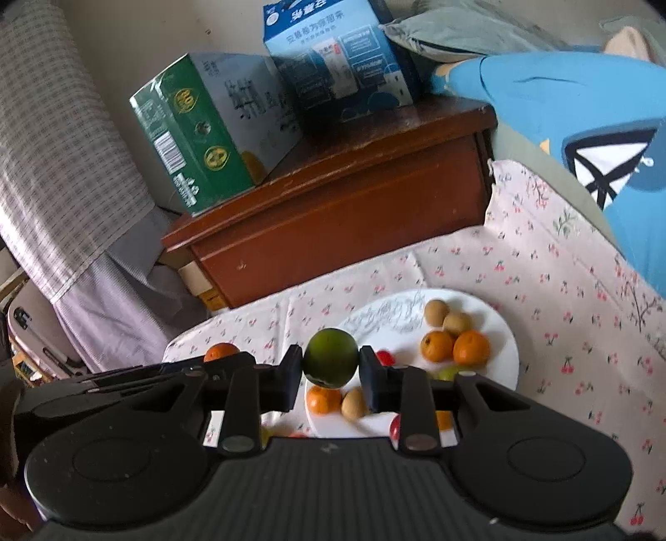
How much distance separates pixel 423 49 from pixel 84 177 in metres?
0.673

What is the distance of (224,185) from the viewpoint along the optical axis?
0.366m

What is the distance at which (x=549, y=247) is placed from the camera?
0.264 meters

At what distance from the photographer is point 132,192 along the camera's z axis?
589mm

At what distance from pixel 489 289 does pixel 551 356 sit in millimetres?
114

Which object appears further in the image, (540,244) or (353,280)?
(353,280)

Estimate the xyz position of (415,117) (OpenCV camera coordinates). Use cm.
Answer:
(11.3, -21.2, 35.4)

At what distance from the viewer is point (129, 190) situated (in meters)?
0.580

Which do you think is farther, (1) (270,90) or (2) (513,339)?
(1) (270,90)

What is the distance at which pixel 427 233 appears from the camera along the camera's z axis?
0.417 metres

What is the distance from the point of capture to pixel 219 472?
4.6 centimetres

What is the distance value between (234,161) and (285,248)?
143 mm

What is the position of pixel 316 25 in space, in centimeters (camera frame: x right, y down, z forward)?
(-2.4, -45.6, 41.6)

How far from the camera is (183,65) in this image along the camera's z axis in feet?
0.880

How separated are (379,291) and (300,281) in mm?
133

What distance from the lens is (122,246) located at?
54.4 cm

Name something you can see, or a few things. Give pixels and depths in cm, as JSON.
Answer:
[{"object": "green fruit", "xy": [330, 363], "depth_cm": 13.3}]

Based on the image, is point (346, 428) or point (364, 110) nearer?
point (346, 428)
